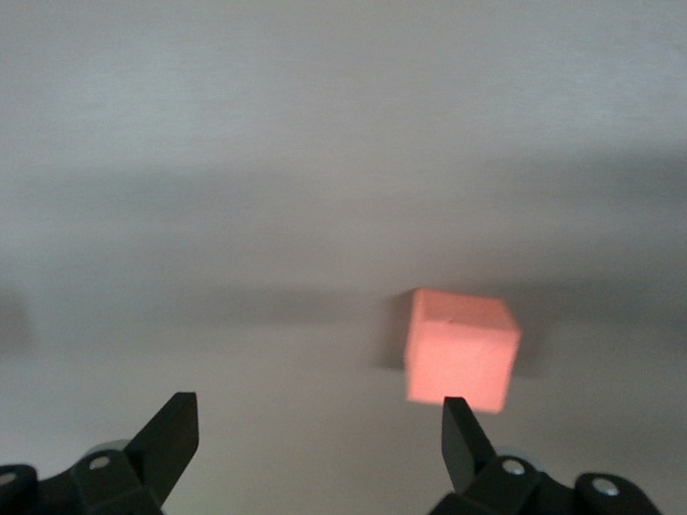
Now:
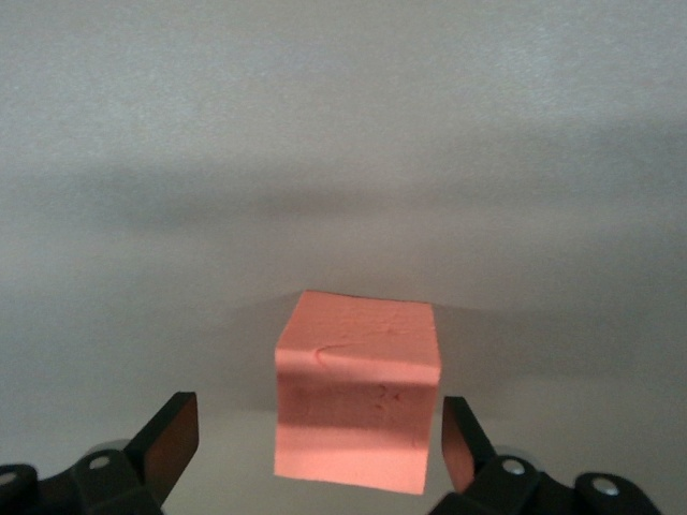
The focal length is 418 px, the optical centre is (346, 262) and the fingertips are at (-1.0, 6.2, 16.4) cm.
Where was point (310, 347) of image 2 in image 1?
[445, 321]
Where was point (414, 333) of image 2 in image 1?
[497, 315]
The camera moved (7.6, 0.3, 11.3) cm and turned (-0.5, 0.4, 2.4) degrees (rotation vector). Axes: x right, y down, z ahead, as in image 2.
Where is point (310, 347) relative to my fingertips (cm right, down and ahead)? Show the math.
Same point in image 1: (445, 321)
Lens distortion: small
Without the rotation = (445, 321) rotated by (0.5, -0.4, -2.4) degrees = (444, 313)
Disparity in x = 444 − 310 = 134 px
Pixels from centre = 444 − 346 = 98 px
Depth = (focal length × move right − pixels from centre × move ahead) / disparity = (418 × 7.6 − 98 × 11.3) / 134 = (3176.8 − 1107.4) / 134 = 2069.4 / 134 = 15.4 cm
Right of the camera = (x − centre x) × depth / focal length = (310 − 346) × 15.4 / 418 = -1.3 cm
Down from the camera = (y − centre y) × depth / focal length = (347 − 262) × 15.4 / 418 = 3.1 cm
From the fingertips = (right, down, depth) − fingertips = (-1.3, 3.1, 15.4) − (-1.0, 6.2, 16.4) = (-0.3, -3.1, -1.0) cm
Would closing now pinch that exact spot? no
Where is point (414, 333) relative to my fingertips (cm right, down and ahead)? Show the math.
Same point in image 1: (497, 315)
Lens distortion: small
Without the rotation = (497, 315) rotated by (0.5, -0.4, -2.4) degrees = (496, 305)
Disparity in x = 496 − 414 = 82 px
Pixels from centre = 496 − 346 = 150 px
Depth = (focal length × move right − pixels from centre × move ahead) / disparity = (418 × 7.6 − 150 × 11.3) / 82 = (3176.8 − 1695) / 82 = 1481.8 / 82 = 18.1 cm
Right of the camera = (x − centre x) × depth / focal length = (414 − 346) × 18.1 / 418 = 2.9 cm
Down from the camera = (y − centre y) × depth / focal length = (333 − 262) × 18.1 / 418 = 3.1 cm
From the fingertips = (right, down, depth) − fingertips = (2.9, 3.1, 18.1) − (-1.0, 6.2, 16.4) = (3.9, -3.1, 1.7) cm
Would closing now pinch that exact spot? no
